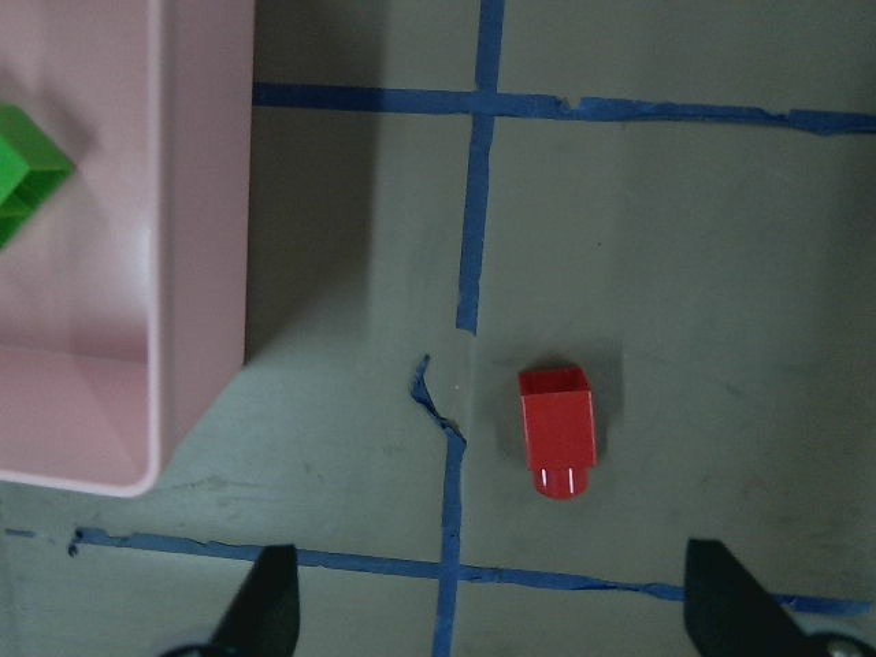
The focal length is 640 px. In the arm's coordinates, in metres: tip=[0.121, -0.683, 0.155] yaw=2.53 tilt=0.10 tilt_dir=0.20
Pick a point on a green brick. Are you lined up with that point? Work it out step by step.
Green brick: at (34, 167)
Where the gripper would land: (487, 386)
Gap right in the picture ≈ -0.189 m
Gap up in the picture ≈ 0.108 m
Picture right, in the arm's axes = (cos(yaw), sin(yaw)) = (cos(2.53), sin(2.53)) = (-0.819, 0.574)
Picture up, in the arm's axes = (-sin(yaw), cos(yaw)) = (-0.574, -0.819)
Move = gap right * picture right + gap up * picture up = -0.189 * (-0.819, 0.574) + 0.108 * (-0.574, -0.819) = (0.093, -0.197) m
New position = tip + move = (0.121, -0.683) + (0.093, -0.197) = (0.214, -0.880) m
Distance to move = sqrt(0.093^2 + (-0.197)^2) = 0.218 m
Lined up (within 0.02 m)? 0.218 >= 0.02, so no
